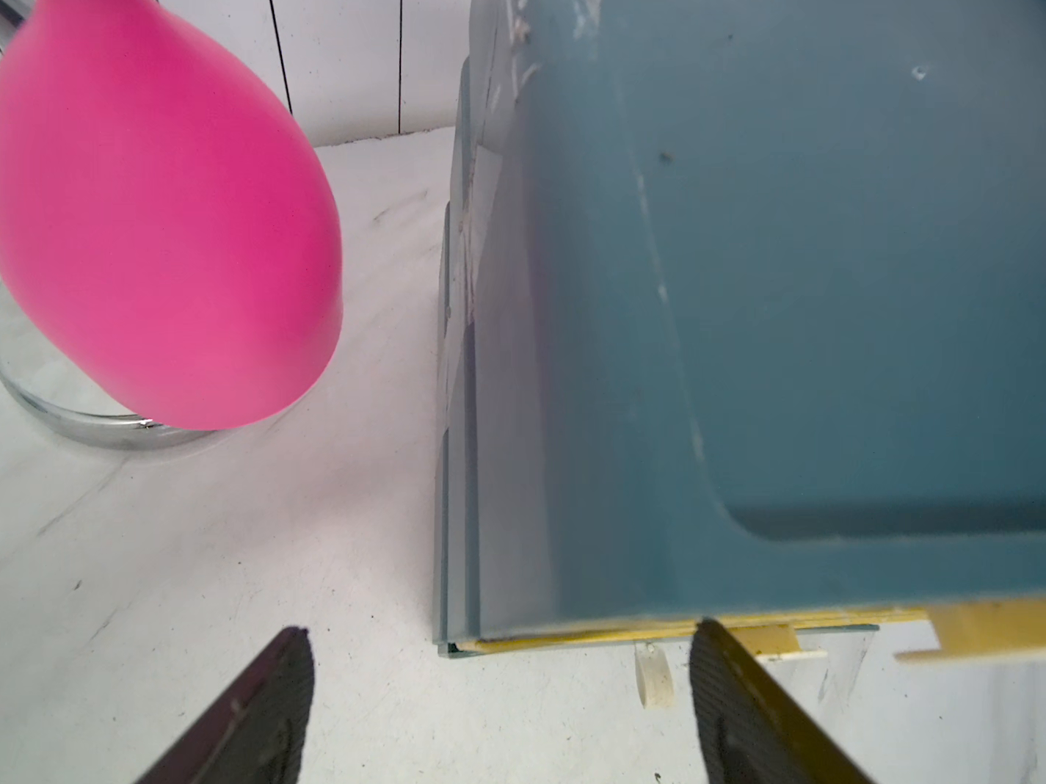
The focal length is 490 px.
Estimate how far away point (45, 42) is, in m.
0.072
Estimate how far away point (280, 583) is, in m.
0.233
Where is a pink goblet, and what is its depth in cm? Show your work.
Location: (156, 224)
Endpoints: (16, 300), (251, 71)
Size in pixels = √((251 − 16)² + (300 − 71)²) = 328 px
Actual size ≈ 6.3 cm
Depth = focal length × actual size ÷ size in pixels = 490 × 6.3 ÷ 328 = 9.4 cm
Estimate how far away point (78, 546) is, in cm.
22.5
